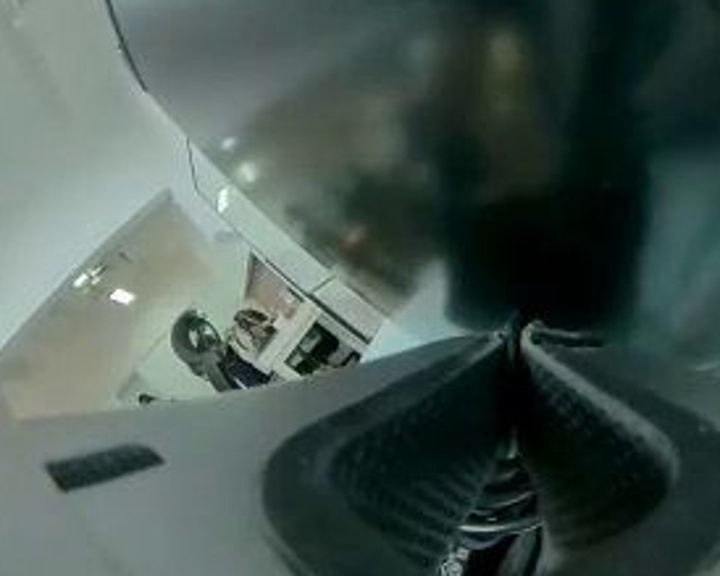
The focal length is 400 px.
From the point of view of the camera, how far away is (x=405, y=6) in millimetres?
91

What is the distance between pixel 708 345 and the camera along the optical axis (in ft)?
0.46

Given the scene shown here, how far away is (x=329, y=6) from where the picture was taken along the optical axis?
0.11 metres

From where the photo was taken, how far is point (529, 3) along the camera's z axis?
0.221 feet

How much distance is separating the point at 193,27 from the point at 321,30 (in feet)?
0.36

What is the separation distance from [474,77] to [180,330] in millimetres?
1470

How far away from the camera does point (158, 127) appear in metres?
2.93

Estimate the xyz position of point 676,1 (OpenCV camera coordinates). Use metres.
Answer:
(0.062, -0.055, 0.047)

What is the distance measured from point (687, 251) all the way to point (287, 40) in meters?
0.17

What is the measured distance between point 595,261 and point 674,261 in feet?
0.10

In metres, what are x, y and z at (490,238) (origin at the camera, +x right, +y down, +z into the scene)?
(0.055, -0.020, 0.168)

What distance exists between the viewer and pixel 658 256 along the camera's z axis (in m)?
0.11

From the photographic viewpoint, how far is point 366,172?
0.616 ft

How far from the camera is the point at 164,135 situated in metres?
2.95

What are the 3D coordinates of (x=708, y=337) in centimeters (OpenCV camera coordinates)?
(14.3, 3.5, 13.6)

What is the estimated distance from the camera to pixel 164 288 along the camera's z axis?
431.1 centimetres

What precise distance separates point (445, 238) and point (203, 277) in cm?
439.5
